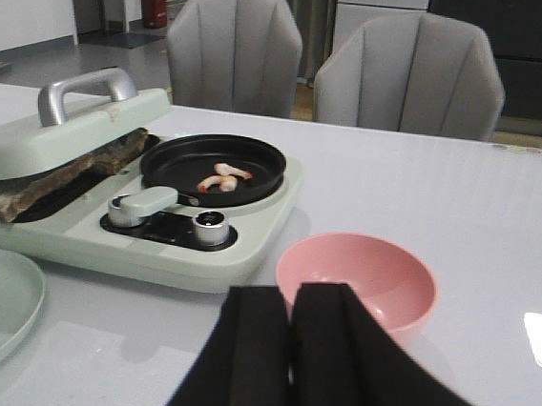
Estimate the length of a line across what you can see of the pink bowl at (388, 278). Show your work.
Actual size ≈ 12.8 cm
Opposite edges: (281, 256), (433, 305)
Size in pixels = √((433 − 281)² + (305 − 256)²) = 160 px
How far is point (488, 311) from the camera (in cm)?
44.5
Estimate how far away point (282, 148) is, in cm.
78.9
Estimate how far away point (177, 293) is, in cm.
44.6
